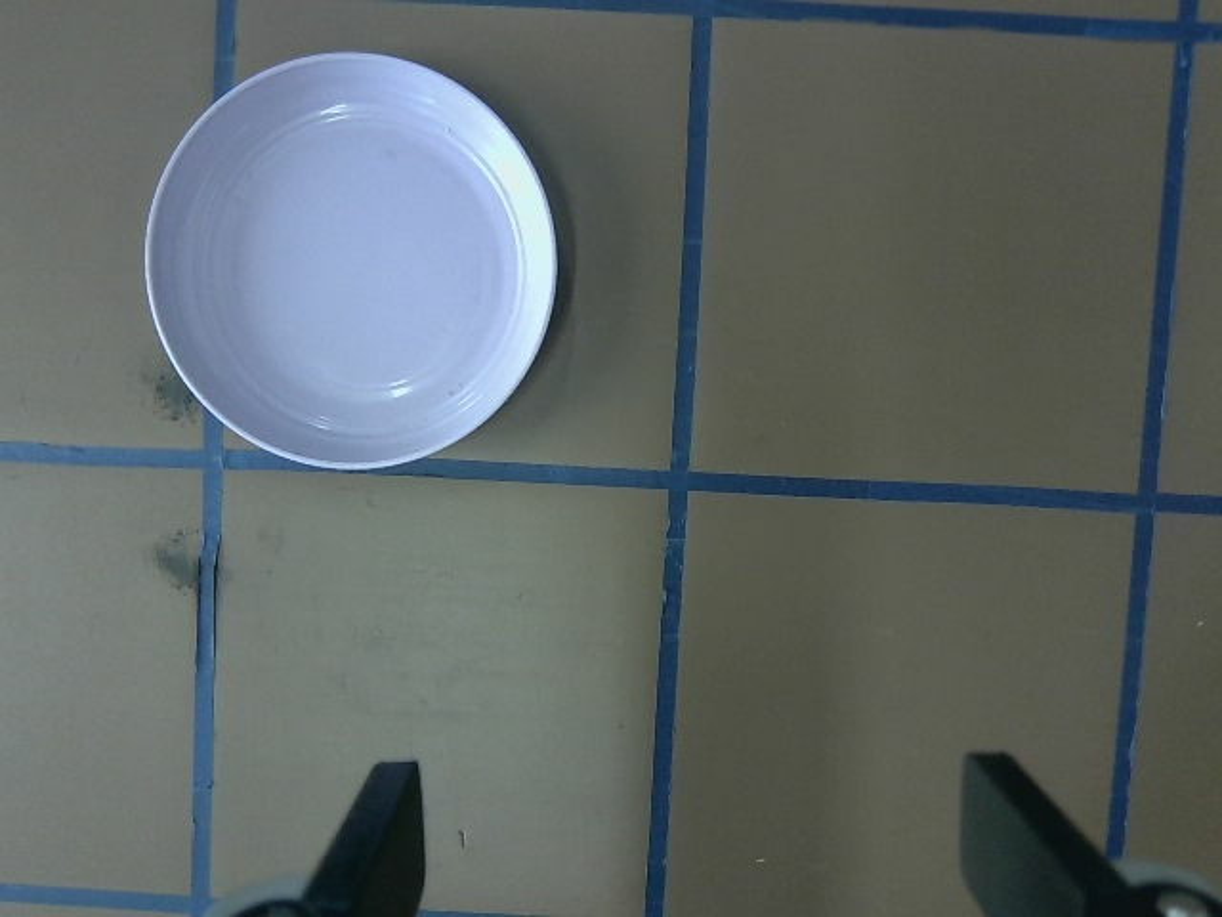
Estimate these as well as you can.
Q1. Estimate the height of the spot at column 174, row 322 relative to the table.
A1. Its height is 2.1 centimeters.

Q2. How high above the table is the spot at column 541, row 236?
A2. It's 1.7 centimeters up.

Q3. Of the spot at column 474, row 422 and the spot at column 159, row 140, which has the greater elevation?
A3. The spot at column 474, row 422 is higher.

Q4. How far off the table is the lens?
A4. The camera is at 45.3 centimeters.

